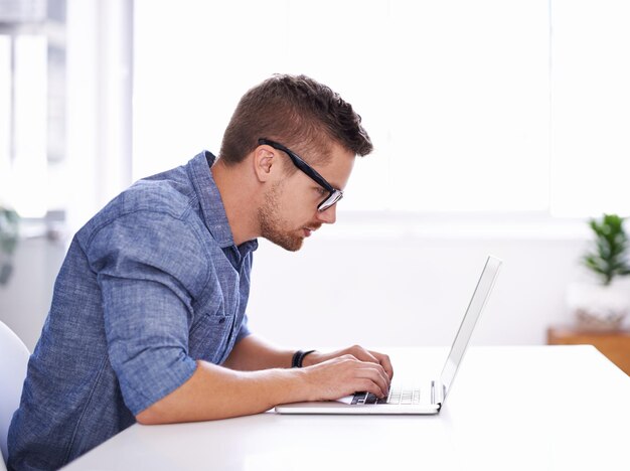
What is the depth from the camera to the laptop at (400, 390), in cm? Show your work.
Edges: (278, 413), (498, 258)
Actual size across the line of sight ≈ 45.5 cm
Size in pixels = √((498 − 278)² + (413 − 258)²) = 269 px
Focal length ≈ 850 px
Distance from the camera = focal length × actual size ÷ size in pixels = 850 × 45.5 ÷ 269 = 143.8 cm
